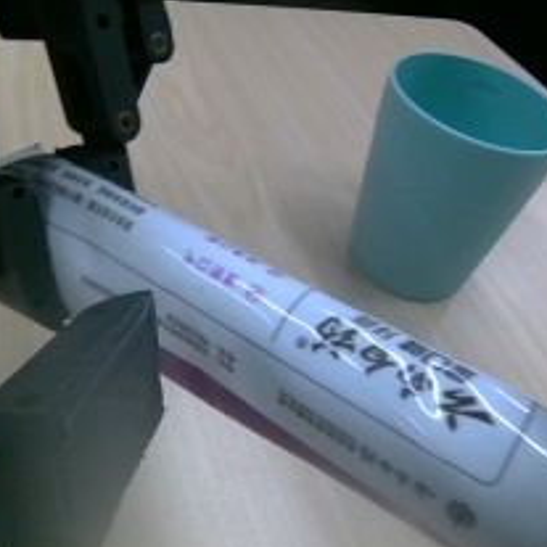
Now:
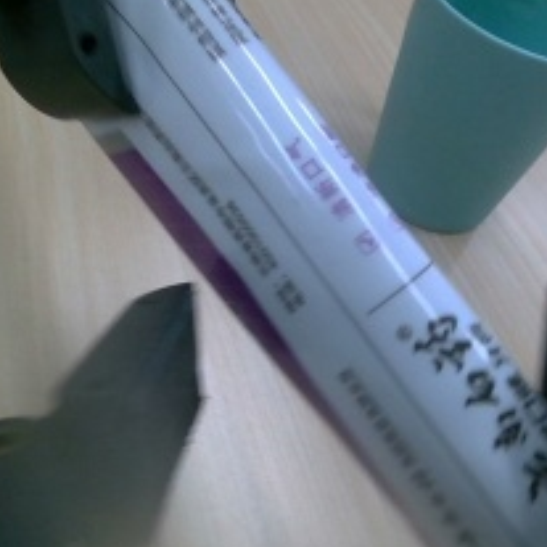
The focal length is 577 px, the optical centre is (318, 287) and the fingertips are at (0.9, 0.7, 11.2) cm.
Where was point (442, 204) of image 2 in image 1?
[421, 276]
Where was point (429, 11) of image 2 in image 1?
[393, 108]
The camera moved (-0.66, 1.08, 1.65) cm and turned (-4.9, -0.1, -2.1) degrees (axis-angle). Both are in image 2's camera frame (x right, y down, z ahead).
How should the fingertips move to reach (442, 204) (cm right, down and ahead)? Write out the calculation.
In image 1: (421, 276)
Lens distortion: small
Corrected for the turn = (421, 276) rotated by (4.9, 0.1, 2.1) degrees = (424, 230)
Shift in y = 230 − 204 = 26 px
Pixels from centre = 230 − 287 = -57 px
Depth = (focal length × move down − pixels from centre × move ahead) ÷ shift = (577 × 1.08 − (-57) × 1.65) ÷ 26 = (623.16 − (-94.05)) ÷ 26 = 717.21 ÷ 26 = 27.6 cm
Right of the camera = (x − centre x) × depth ÷ focal length = (442 − 318) × 27.6 ÷ 577 = 5.9 cm
Down from the camera = (y − centre y) × depth ÷ focal length = (204 − 287) × 27.6 ÷ 577 = -4.0 cm
Offset = (right, down, depth) − fingertips = (5.9, -4.0, 27.6) − (0.9, 0.7, 11.2) = (5.0, -4.7, 16.4) cm
Between the fingers? no
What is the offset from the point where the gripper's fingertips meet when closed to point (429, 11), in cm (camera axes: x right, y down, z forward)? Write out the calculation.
In image 1: (393, 108)
Lens distortion: small
Corrected for the turn = (393, 108) rotated by (4.9, 0.1, 2.1) degrees = (404, 55)
Shift in y = 55 − 11 = 44 px
Pixels from centre = 55 − 287 = -232 px
Depth = (focal length × move down − pixels from centre × move ahead) ÷ shift = (577 × 1.08 − (-232) × 1.65) ÷ 44 = (623.16 − (-382.8)) ÷ 44 = 1005.96 ÷ 44 = 22.9 cm
Right of the camera = (x − centre x) × depth ÷ focal length = (429 − 318) × 22.9 ÷ 577 = 4.4 cm
Down from the camera = (y − centre y) × depth ÷ focal length = (11 − 287) × 22.9 ÷ 577 = -11.0 cm
Offset = (right, down, depth) − fingertips = (4.4, -11.0, 22.9) − (0.9, 0.7, 11.2) = (3.5, -11.7, 11.7) cm
Between the fingers? no
